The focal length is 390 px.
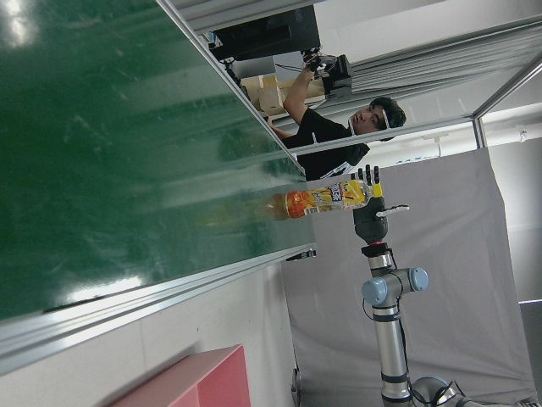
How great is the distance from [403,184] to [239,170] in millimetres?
1270

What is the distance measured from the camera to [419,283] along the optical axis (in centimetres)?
121.9

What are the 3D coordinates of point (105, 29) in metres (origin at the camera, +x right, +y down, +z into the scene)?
(-0.110, -0.115, 0.257)

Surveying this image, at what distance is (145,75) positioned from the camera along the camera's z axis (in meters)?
0.303

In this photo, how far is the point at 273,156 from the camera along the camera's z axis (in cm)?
87.1

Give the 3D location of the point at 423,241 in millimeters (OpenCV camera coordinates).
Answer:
(625, 157, 1612)

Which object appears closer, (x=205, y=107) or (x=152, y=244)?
(x=152, y=244)

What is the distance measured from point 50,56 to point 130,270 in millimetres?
126

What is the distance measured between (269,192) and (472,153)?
3.958ft

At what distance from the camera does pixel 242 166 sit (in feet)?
1.839

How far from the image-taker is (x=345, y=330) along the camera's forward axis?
1665mm

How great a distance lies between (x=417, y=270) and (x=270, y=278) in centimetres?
54.8

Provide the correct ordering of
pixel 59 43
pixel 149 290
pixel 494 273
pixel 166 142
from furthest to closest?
pixel 494 273 → pixel 166 142 → pixel 149 290 → pixel 59 43

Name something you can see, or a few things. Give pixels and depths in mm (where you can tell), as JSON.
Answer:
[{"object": "bottle", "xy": [336, 197]}, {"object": "bench", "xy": [110, 170], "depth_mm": 234}]

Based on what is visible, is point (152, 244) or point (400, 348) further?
point (400, 348)

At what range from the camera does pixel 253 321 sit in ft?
3.898

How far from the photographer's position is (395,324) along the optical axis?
1177 mm

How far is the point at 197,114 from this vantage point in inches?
16.14
